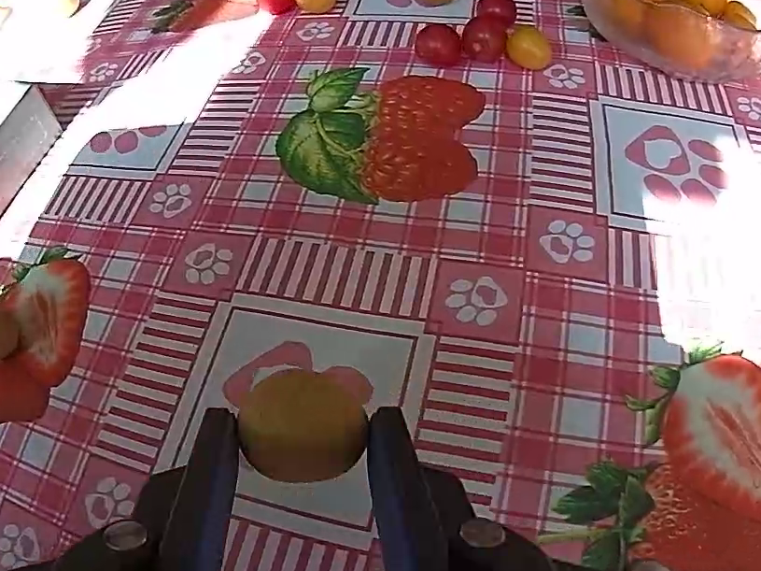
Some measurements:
Suppose you skip the tan fruit at pixel (301, 426) except when it is farther from the camera than the yellow tomato at pixel (528, 47). Do you skip the tan fruit at pixel (301, 426)?
Answer: yes
If every pixel's y is replaced by the image height minus y, which side of the tan fruit at pixel (301, 426) does the yellow tomato at pixel (528, 47) land on, right or left?
Answer: right
If the screen darkens row by row starting at the top, which of the tan fruit at pixel (301, 426) or the yellow tomato at pixel (528, 47) goes dark first?
Answer: the yellow tomato
Which way in the image would the tan fruit at pixel (301, 426) need to slide to cover the yellow tomato at pixel (528, 47), right or left?
Answer: right
Is the sign of range_to(the tan fruit at pixel (301, 426)) minus range_to(the yellow tomato at pixel (528, 47)) negative or positive?
Answer: negative
